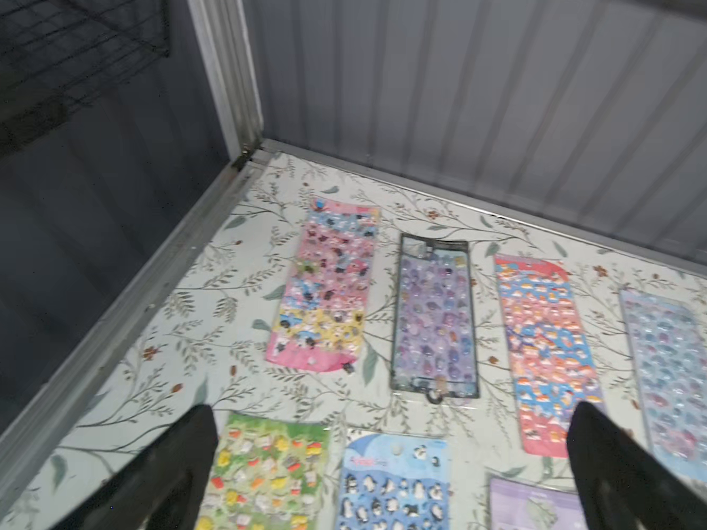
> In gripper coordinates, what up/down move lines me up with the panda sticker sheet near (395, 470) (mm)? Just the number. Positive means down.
245
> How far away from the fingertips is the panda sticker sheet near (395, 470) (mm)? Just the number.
277
